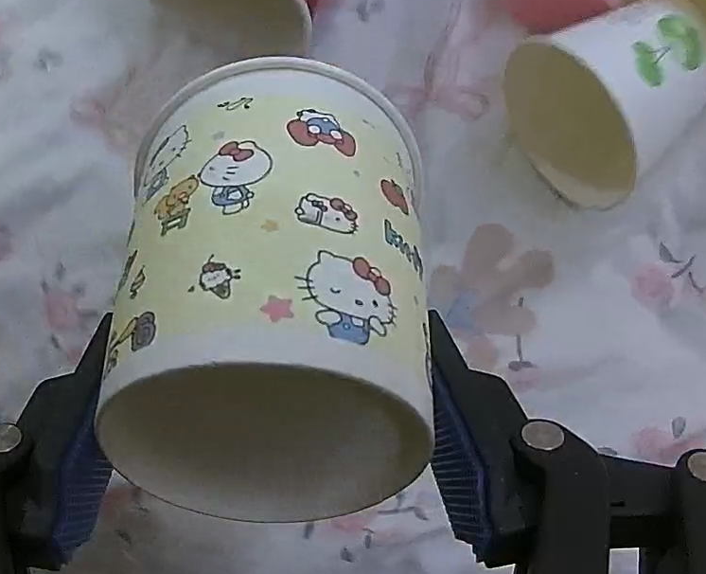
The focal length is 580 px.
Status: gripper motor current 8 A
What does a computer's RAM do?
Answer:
It temporarily holds the data and programs the computer is using.
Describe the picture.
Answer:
A black gripper holds a pale yellow Hello Kitty paper cup above a floral cloth, with other paper cups lying behind it.
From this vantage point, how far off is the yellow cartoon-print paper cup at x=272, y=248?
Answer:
That's 3.3 in.
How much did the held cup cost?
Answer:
I can't tell the cup's price from a photo.
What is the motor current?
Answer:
8 A
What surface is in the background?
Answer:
It is a pale fabric with a floral print.
